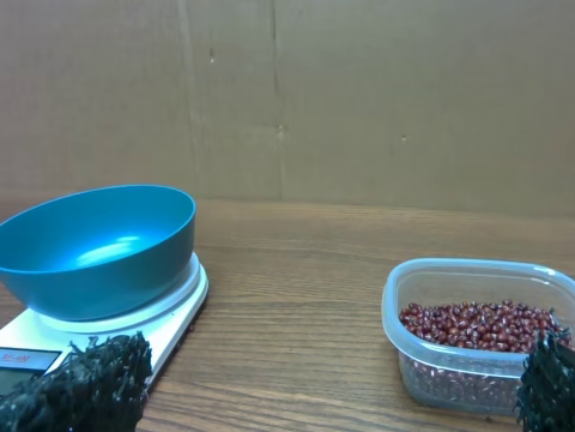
Query: how far forward along the gripper's axis is the blue bowl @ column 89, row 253 relative to the finger tips
a: 0.18 metres
b: 0.28 metres
Result: b
Query: Lateral offset direction of the white scale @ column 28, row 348 relative to the TCP: left or right?
a: left
b: right
Result: a
Query: how far sideways is the blue bowl from the tool tip
a: right by 0.26 metres
b: left by 0.26 metres
Result: b
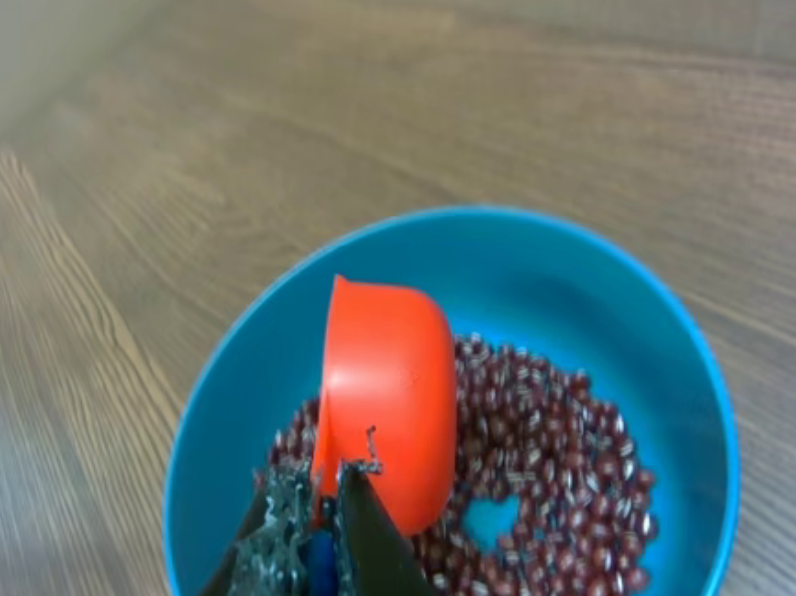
Query: how far forward along the gripper's axis is the red plastic scoop relative to the finger tips
a: 0.02 metres
b: 0.04 metres
Result: b
Query: Lateral offset direction of the blue bowl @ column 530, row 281 relative to the TCP: left or right?
a: right
b: left
Result: a
Query: how far sideways is the red plastic scoop from the tool tip
(in m)
Result: Right by 0.01 metres
